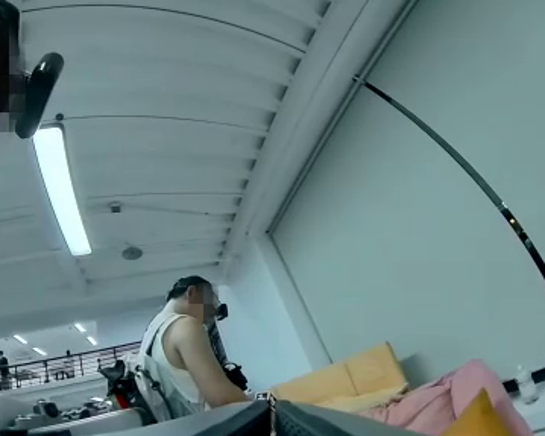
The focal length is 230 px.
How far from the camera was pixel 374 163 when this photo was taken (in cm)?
158.3

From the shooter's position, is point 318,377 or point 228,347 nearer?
point 318,377

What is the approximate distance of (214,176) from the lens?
2.322m

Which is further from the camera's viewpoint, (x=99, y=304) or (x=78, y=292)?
(x=99, y=304)

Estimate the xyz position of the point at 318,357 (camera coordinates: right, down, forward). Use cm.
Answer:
(42.7, 124.5, 178.8)

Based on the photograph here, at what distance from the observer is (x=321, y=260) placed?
199.4 centimetres

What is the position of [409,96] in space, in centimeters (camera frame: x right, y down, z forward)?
(83.8, -81.5, 134.5)

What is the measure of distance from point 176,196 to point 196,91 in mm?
1022

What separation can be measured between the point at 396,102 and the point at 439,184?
24.40 inches

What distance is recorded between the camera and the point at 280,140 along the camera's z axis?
2.064 m

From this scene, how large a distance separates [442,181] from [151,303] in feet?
18.190

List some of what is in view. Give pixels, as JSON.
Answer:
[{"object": "pillow", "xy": [491, 432]}]

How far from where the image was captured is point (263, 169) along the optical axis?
2296 mm

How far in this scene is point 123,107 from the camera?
4.931ft

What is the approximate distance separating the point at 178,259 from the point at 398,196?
2704 millimetres

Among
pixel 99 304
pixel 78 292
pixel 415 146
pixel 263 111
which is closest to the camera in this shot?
pixel 415 146

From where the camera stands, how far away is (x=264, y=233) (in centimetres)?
275.3

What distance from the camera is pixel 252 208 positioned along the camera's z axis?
8.320 ft
